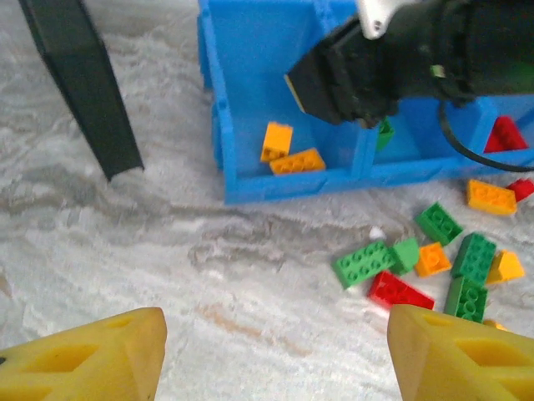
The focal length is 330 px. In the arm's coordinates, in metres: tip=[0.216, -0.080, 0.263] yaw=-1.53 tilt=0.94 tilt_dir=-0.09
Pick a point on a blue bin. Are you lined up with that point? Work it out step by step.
Blue bin: pixel (253, 41)
Spot straight below the gripper: (231, 358)
Error right in the image ≈ 0.004 m
Error up in the image ≈ 0.385 m
Image right, in the arm's axes = (cos(yaw), sin(yaw)) = (cos(-1.53), sin(-1.53)) = (0.041, -0.999)
Image up, in the arm's axes = (-sin(yaw), cos(yaw)) = (0.999, 0.041)
Move = error right · image right + error up · image up = 0.004 · (0.041, -0.999) + 0.385 · (0.999, 0.041) = (0.385, 0.012) m
Goal = tip + move = (0.216, -0.080) + (0.385, 0.012) = (0.601, -0.068) m
Length of the move = √(0.385² + 0.012²) = 0.385 m
Lined up (within 0.02 m)? 0.385 ≥ 0.02, so no
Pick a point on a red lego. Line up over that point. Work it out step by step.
Red lego: pixel (388, 291)
Spot straight below the gripper: (231, 358)
Error right in the image ≈ 0.166 m
Error up in the image ≈ 0.067 m
Image right, in the arm's axes = (cos(yaw), sin(yaw)) = (cos(-1.53), sin(-1.53)) = (0.041, -0.999)
Image up, in the arm's axes = (-sin(yaw), cos(yaw)) = (0.999, 0.041)
Move = error right · image right + error up · image up = 0.166 · (0.041, -0.999) + 0.067 · (0.999, 0.041) = (0.074, -0.163) m
Goal = tip + move = (0.216, -0.080) + (0.074, -0.163) = (0.290, -0.243) m
Length of the move = √(0.074² + (-0.163)²) = 0.179 m
Lined up to begin with (within 0.02 m)? 0.179 ≥ 0.02, so no
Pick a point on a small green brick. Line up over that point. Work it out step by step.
Small green brick: pixel (435, 220)
Spot straight below the gripper: (231, 358)
Error right in the image ≈ 0.239 m
Error up in the image ≈ 0.154 m
Image right, in the arm's axes = (cos(yaw), sin(yaw)) = (cos(-1.53), sin(-1.53)) = (0.041, -0.999)
Image up, in the arm's axes = (-sin(yaw), cos(yaw)) = (0.999, 0.041)
Move = error right · image right + error up · image up = 0.239 · (0.041, -0.999) + 0.154 · (0.999, 0.041) = (0.164, -0.232) m
Goal = tip + move = (0.216, -0.080) + (0.164, -0.232) = (0.380, -0.312) m
Length of the move = √(0.164² + (-0.232)²) = 0.284 m
Lined up to begin with (within 0.02 m)? 0.284 ≥ 0.02, so no
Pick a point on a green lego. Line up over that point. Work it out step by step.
Green lego: pixel (355, 267)
Spot straight below the gripper: (231, 358)
Error right in the image ≈ 0.129 m
Error up in the image ≈ 0.091 m
Image right, in the arm's axes = (cos(yaw), sin(yaw)) = (cos(-1.53), sin(-1.53)) = (0.041, -0.999)
Image up, in the arm's axes = (-sin(yaw), cos(yaw)) = (0.999, 0.041)
Move = error right · image right + error up · image up = 0.129 · (0.041, -0.999) + 0.091 · (0.999, 0.041) = (0.096, -0.125) m
Goal = tip + move = (0.216, -0.080) + (0.096, -0.125) = (0.312, -0.205) m
Length of the move = √(0.096² + (-0.125)²) = 0.158 m
Lined up to begin with (within 0.02 m)? 0.158 ≥ 0.02, so no
